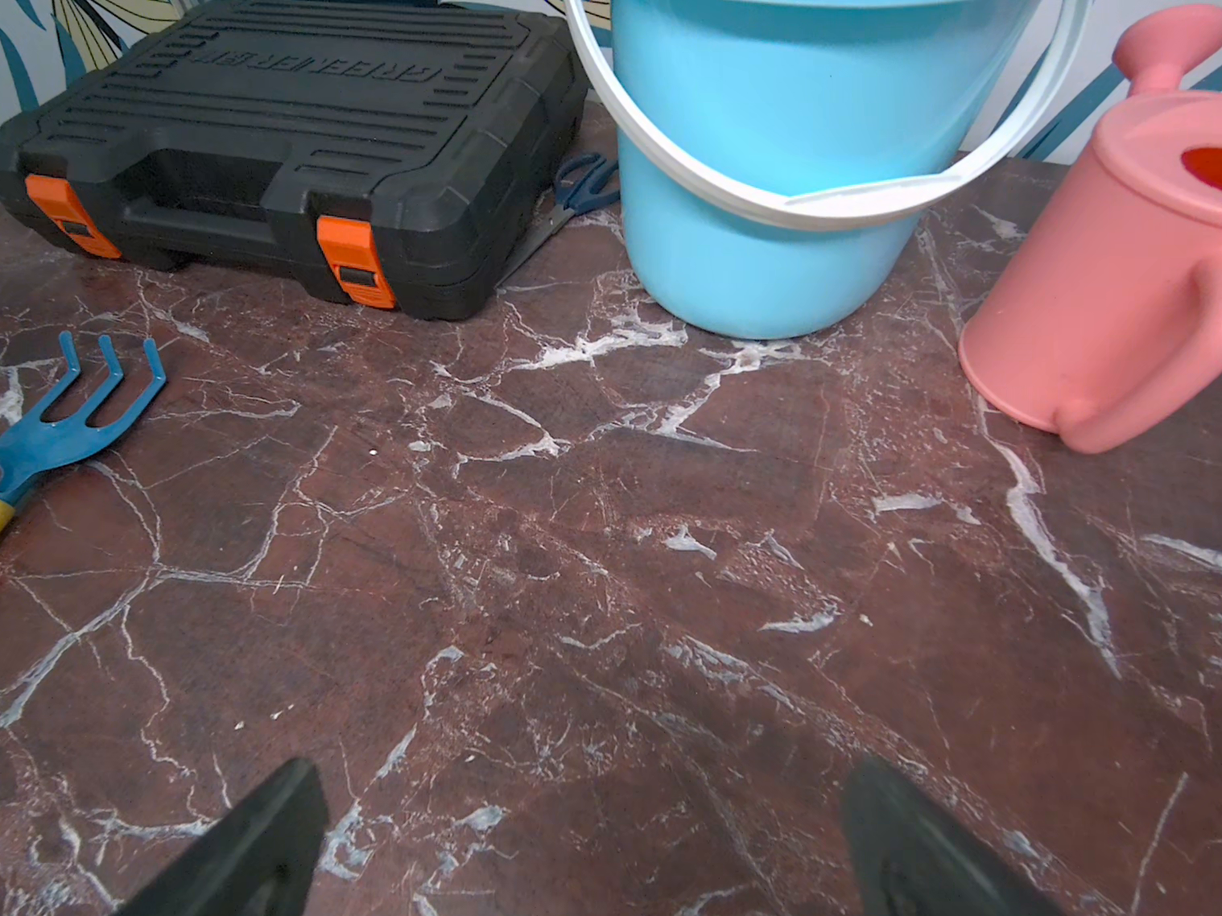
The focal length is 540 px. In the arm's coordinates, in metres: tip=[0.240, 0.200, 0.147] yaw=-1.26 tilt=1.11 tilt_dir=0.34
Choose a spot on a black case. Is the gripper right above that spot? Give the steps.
Black case: pixel (289, 142)
Where the gripper would land: (602, 852)
Gap right in the picture ≈ -0.190 m
Gap up in the picture ≈ 0.345 m
Picture right, in the arm's axes = (cos(yaw), sin(yaw)) = (cos(-1.26), sin(-1.26)) = (0.306, -0.952)
Picture up, in the arm's axes = (-sin(yaw), cos(yaw)) = (0.952, 0.306)
Move = gap right × picture right + gap up × picture up = -0.190 × (0.306, -0.952) + 0.345 × (0.952, 0.306) = (0.270, 0.286) m
New position = tip + move = (0.240, 0.200) + (0.270, 0.286) = (0.510, 0.486) m
Distance to move = √(0.270² + 0.286²) = 0.393 m
Lined up (within 0.02 m)? 0.393 ≥ 0.02, so no
